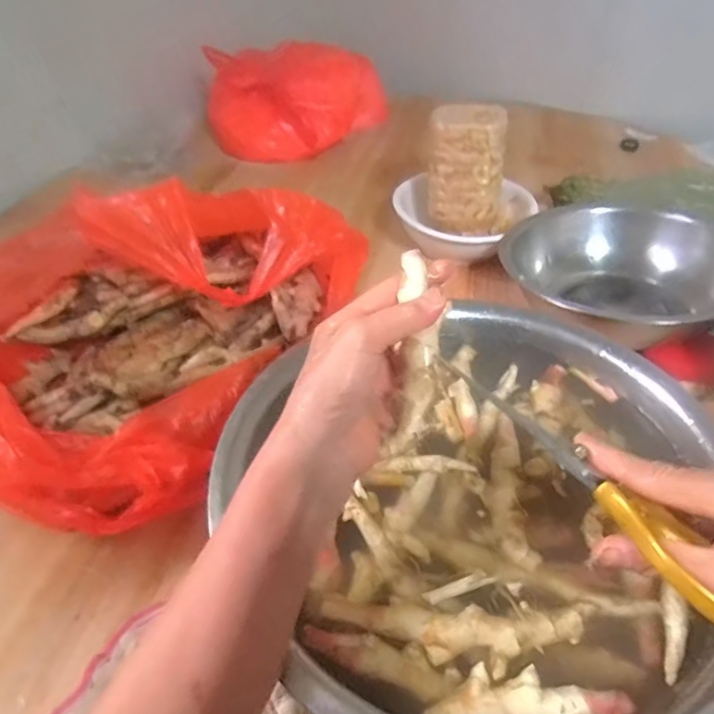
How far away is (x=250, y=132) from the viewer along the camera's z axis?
989 mm

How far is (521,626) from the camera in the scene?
1.113 feet

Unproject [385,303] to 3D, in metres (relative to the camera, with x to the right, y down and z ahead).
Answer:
(0.018, -0.035, 0.364)

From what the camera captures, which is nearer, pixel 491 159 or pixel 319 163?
pixel 491 159

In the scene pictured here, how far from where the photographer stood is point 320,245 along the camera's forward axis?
52.7cm

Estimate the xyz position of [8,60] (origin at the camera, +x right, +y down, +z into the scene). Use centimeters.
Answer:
(-57.5, -49.0, 92.7)

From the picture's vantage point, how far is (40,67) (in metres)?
0.970

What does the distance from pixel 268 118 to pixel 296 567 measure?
858 millimetres

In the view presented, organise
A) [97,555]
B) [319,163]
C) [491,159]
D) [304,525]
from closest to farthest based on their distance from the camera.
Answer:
[304,525]
[97,555]
[491,159]
[319,163]

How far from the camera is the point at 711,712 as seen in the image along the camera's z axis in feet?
0.938

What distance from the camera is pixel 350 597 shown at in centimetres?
35.6

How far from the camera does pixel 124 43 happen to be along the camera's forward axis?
1071 mm

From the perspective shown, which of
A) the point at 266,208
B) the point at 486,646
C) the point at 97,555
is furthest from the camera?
the point at 266,208

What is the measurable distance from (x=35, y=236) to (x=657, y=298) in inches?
27.67

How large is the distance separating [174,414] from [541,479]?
0.966 feet

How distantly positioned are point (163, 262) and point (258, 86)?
0.608 metres

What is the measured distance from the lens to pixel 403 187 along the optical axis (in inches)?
30.37

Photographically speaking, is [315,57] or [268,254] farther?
[315,57]

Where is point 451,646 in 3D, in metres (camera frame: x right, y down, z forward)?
(0.056, 0.172, 0.332)

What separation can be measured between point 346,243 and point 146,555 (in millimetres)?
329

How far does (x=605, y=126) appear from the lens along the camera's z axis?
3.606ft

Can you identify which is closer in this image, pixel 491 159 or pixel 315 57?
pixel 491 159

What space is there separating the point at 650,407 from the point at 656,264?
0.310 meters
